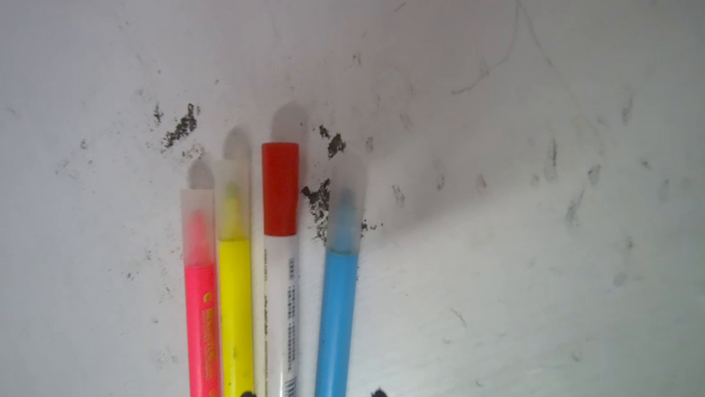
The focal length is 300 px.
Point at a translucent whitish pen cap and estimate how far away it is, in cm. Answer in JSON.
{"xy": [229, 169], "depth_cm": 14.2}
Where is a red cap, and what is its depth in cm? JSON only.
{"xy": [280, 154], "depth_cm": 12.8}
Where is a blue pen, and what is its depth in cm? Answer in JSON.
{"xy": [348, 173], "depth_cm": 13.8}
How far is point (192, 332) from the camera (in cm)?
15.6
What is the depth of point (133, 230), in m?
0.170
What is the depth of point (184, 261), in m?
0.150
